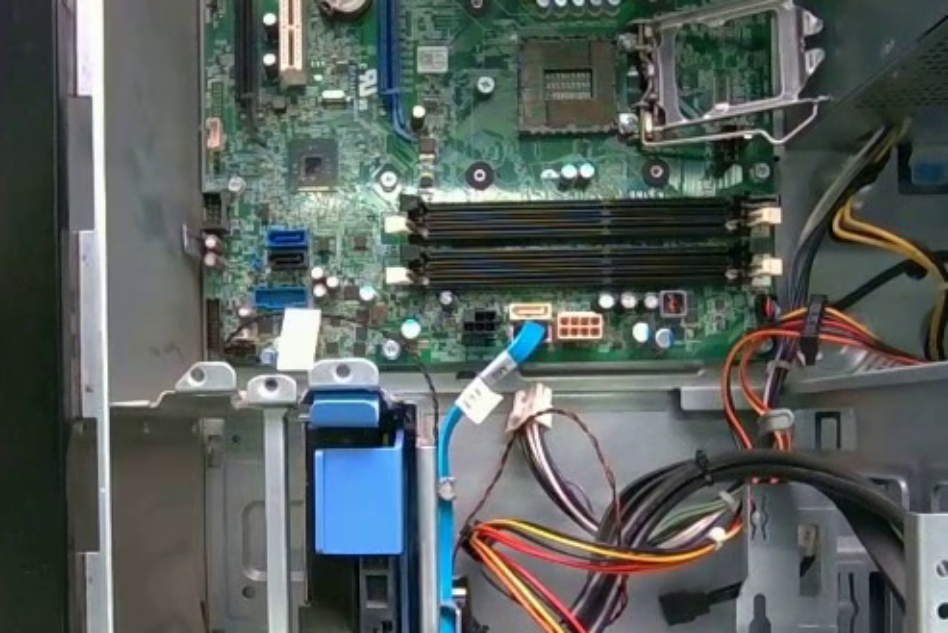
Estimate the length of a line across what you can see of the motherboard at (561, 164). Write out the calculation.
Physical size ≈ 24.4 cm
Endpoints: (202, 164), (773, 164)
Size in the image = 773 - 202 = 571 px
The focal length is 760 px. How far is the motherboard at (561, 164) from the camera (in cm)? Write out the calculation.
Depth = focal length * physical size / size in the image = 760 * 24.4 / 571 = 32.5 cm
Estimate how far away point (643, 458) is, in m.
0.333
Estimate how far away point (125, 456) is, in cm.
24.8
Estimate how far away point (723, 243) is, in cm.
31.8
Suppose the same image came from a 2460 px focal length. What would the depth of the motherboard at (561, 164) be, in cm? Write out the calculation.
Depth = focal length * physical size / size in the image = 2460 * 24.4 / 571 = 105.1 cm
